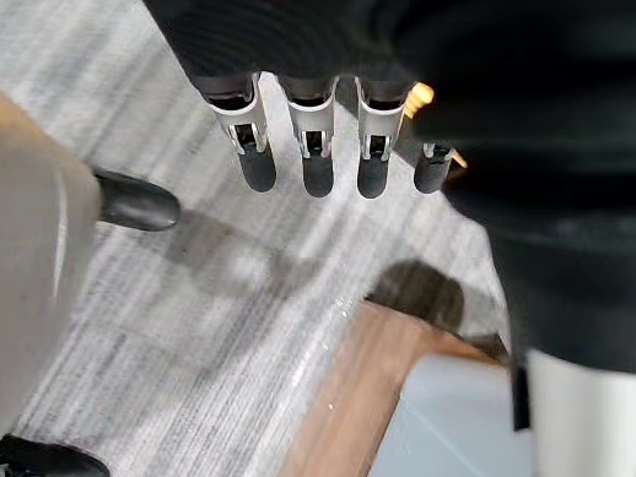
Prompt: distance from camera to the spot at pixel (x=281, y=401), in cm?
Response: 59.2

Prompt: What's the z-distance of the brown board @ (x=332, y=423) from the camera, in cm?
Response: 53.8

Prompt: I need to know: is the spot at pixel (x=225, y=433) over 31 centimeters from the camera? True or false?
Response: true

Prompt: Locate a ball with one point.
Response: not in this picture

